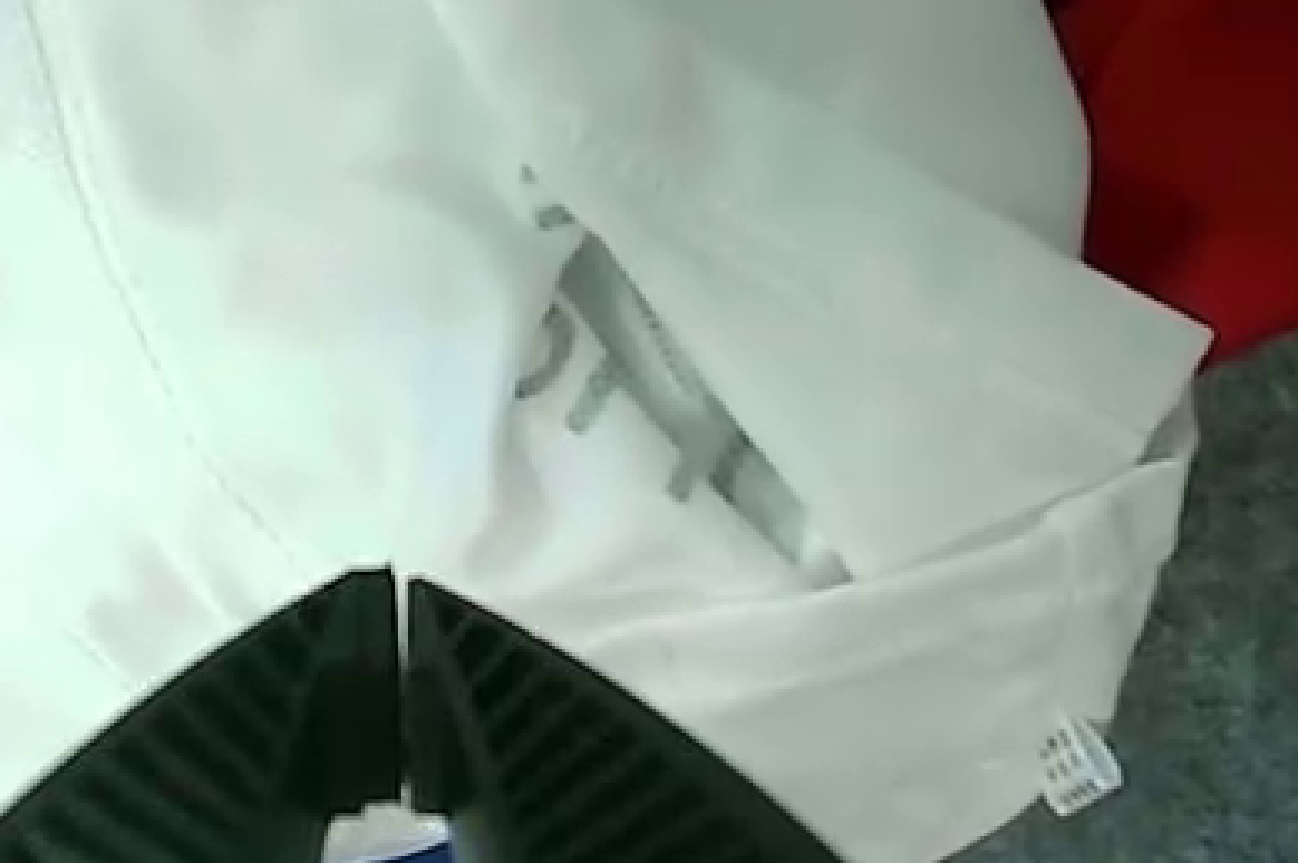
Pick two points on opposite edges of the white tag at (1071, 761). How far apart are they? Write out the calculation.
Physical size ≈ 1.1 cm
Endpoints: (1054, 726), (1093, 804)
Size in pixels = sqrt((1093 - 1054)^2 + (804 - 726)^2) = 87 px
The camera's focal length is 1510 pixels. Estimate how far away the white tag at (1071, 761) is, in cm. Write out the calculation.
Distance from the camera = focal length * physical size / size in pixels = 1510 * 1.1 / 87 = 19.1 cm
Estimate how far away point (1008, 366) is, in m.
0.166
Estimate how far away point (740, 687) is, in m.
0.178
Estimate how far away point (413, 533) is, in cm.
17.4
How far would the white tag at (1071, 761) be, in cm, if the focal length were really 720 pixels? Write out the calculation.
Distance from the camera = focal length * physical size / size in pixels = 720 * 1.1 / 87 = 9.1 cm
